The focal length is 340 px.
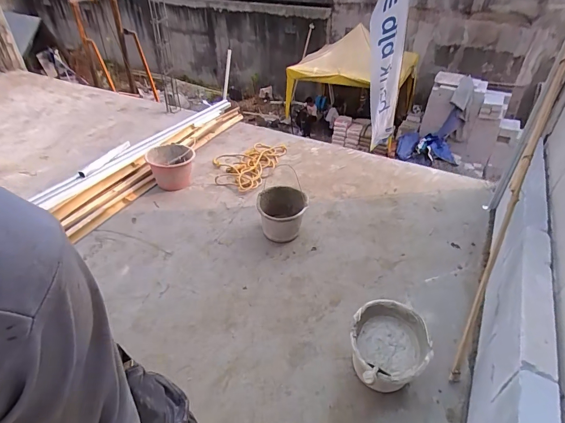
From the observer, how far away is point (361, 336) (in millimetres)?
1183

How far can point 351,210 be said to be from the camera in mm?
2019

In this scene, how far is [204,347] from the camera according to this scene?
51.26 inches

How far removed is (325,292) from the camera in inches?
61.73

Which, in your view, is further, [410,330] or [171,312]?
[171,312]

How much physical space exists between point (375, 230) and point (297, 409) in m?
1.03

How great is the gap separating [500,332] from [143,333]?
49.29 inches

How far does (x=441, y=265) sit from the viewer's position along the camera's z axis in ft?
5.45

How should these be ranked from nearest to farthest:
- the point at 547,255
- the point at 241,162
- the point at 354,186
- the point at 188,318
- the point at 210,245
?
1. the point at 547,255
2. the point at 188,318
3. the point at 210,245
4. the point at 354,186
5. the point at 241,162

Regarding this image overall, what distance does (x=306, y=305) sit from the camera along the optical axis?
4.784ft

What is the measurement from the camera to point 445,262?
5.498ft

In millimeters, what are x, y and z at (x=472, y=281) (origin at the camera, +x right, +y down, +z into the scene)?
(894, 328, 1605)

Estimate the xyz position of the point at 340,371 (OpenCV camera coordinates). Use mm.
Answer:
(210, 577, 1230)

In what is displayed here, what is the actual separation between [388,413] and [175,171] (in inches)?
65.21

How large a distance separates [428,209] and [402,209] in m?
0.15

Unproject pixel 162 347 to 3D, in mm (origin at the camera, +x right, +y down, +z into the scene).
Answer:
(-455, 514, 1293)

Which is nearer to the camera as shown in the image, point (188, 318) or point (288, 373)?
point (288, 373)

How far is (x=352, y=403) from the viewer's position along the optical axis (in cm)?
114.0

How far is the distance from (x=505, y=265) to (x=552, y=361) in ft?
1.87

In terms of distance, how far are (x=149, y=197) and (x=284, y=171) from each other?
0.86 m

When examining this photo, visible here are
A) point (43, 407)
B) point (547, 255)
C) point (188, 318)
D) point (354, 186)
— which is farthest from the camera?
point (354, 186)

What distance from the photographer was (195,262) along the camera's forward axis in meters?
1.64

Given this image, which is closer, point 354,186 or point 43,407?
point 43,407
